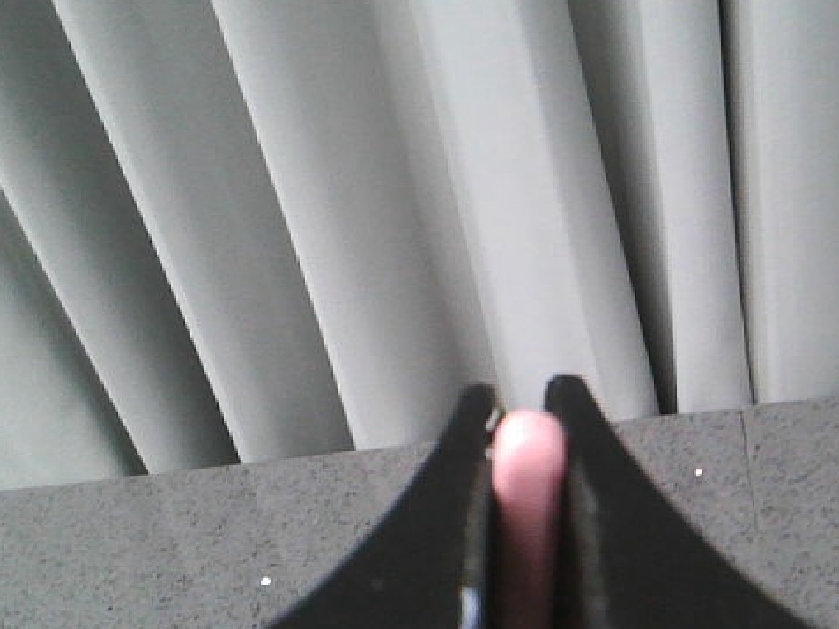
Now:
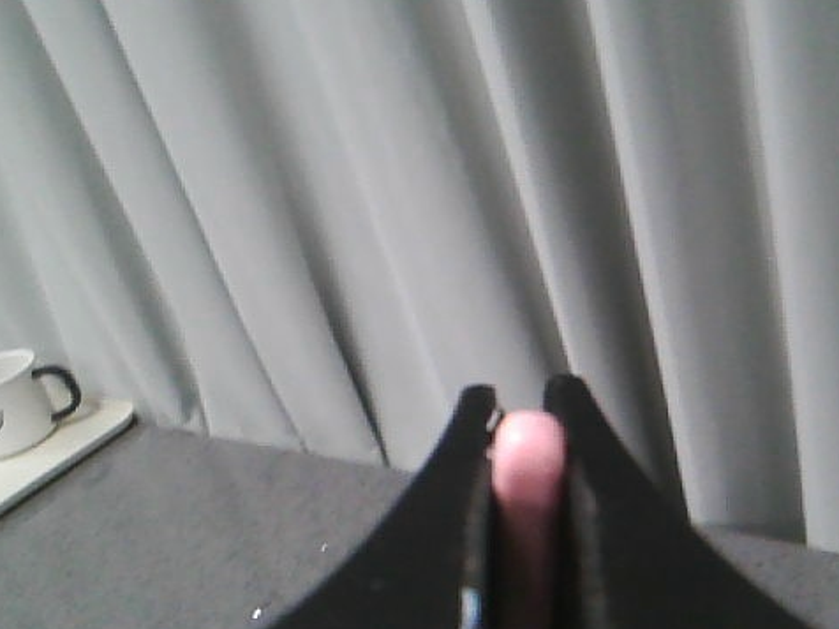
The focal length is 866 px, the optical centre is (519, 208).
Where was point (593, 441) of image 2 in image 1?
on the gripper
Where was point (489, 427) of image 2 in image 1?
on the gripper
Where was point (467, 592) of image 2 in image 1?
on the gripper
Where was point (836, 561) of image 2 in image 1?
[379, 447]
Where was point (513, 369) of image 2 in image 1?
[1, 320]
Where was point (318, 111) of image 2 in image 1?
out of view
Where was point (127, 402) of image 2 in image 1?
out of view
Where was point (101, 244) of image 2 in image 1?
out of view
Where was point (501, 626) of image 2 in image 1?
on the gripper
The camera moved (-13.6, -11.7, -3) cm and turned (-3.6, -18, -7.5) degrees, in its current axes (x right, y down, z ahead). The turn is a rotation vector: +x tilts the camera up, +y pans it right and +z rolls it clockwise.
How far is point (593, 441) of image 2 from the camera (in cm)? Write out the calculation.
In image 1: it moves with the camera, so can't triangulate
Estimated depth ≈ 9.4 cm
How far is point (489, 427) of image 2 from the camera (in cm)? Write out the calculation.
In image 1: it moves with the camera, so can't triangulate
Estimated depth ≈ 9.8 cm
